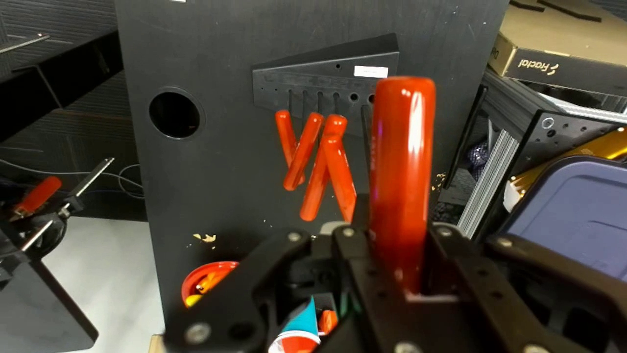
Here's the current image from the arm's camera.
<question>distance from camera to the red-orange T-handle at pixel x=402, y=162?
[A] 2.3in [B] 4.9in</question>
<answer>B</answer>
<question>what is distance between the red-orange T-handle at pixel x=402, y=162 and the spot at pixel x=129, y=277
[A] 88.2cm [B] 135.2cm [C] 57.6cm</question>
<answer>B</answer>
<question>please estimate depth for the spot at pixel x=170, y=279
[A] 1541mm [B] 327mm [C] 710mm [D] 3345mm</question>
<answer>C</answer>
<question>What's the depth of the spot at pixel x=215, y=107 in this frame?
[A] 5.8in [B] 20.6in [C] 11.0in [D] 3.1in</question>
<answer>B</answer>
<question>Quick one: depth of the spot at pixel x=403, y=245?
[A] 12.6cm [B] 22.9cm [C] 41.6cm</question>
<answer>A</answer>
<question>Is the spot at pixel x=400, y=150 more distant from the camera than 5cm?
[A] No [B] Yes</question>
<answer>B</answer>
